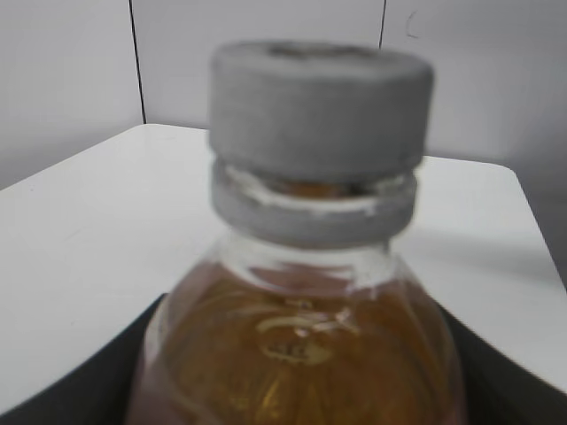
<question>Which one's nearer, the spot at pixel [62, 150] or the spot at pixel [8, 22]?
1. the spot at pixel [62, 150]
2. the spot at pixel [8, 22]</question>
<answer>2</answer>
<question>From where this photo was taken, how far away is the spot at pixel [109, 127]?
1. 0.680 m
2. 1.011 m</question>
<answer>1</answer>
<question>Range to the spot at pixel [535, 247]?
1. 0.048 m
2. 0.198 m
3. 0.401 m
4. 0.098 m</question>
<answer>3</answer>
